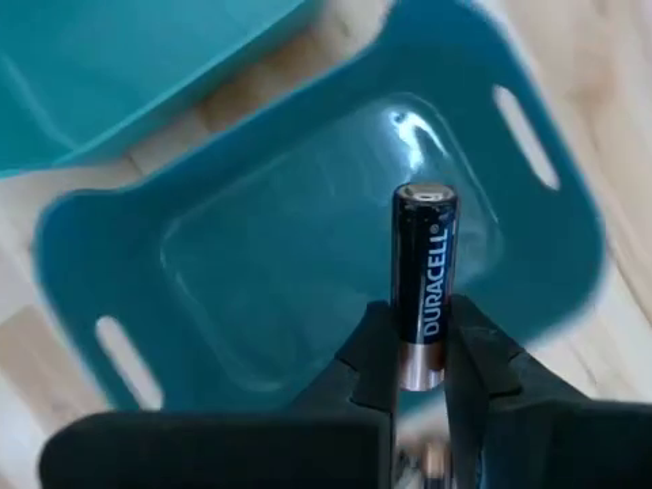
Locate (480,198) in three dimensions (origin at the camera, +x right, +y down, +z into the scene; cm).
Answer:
(8.5, -2.5, 23.7)

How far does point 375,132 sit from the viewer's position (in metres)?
0.238

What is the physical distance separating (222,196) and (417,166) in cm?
10.8

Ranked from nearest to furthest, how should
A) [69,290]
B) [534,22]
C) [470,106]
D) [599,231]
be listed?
1. [599,231]
2. [69,290]
3. [470,106]
4. [534,22]

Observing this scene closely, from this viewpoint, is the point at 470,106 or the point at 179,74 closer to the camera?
the point at 470,106

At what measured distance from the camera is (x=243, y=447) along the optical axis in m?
0.035

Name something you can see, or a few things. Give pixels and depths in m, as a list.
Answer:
- dark battery (423, 277): 0.088 m

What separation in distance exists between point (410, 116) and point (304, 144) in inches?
2.34

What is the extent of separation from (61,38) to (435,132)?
0.680 feet

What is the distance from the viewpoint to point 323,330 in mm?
248

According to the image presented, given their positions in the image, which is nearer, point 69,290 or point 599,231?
point 599,231

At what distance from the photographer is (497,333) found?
0.265 ft

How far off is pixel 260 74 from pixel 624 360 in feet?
0.867

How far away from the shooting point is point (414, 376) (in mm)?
95

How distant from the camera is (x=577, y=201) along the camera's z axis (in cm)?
16.6

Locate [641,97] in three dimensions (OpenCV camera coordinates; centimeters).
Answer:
(17.6, -8.2, 23.2)

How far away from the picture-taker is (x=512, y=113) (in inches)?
9.19

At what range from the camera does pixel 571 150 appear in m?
0.236
